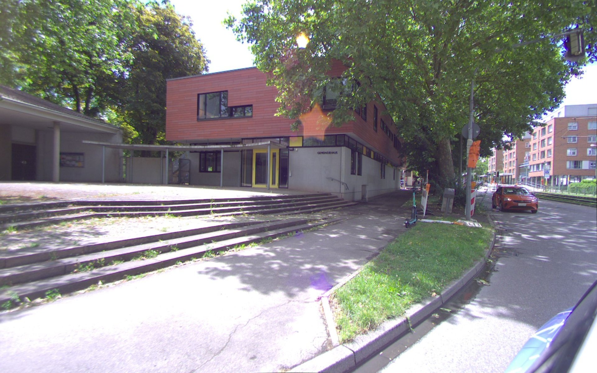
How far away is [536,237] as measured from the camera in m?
8.97

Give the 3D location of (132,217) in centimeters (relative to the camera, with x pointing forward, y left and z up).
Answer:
(740, 387, -80)

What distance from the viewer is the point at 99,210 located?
7.47m

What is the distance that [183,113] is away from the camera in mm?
22425

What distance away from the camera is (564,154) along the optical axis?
226 feet

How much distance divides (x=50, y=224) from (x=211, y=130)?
1607cm

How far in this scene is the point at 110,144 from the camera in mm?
20845

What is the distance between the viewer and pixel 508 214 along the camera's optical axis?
15.6 meters

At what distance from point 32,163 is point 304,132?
64.2 feet

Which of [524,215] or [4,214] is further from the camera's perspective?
[524,215]

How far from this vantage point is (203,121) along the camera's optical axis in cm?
2168

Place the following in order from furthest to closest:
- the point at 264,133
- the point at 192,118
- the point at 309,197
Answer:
the point at 192,118
the point at 264,133
the point at 309,197

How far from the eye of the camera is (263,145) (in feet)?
61.1

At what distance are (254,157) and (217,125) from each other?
11.1 feet

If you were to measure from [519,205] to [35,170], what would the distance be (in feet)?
103

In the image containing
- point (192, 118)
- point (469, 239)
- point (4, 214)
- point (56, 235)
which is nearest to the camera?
point (56, 235)

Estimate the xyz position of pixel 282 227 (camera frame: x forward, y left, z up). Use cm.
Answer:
(810, 30, -114)

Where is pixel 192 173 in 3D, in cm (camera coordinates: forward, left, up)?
(2485, 825, 75)

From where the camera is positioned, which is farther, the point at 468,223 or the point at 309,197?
the point at 309,197

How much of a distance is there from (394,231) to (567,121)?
3337 inches

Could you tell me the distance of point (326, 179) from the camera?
732 inches

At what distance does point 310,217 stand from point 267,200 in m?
2.62

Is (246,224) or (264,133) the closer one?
(246,224)
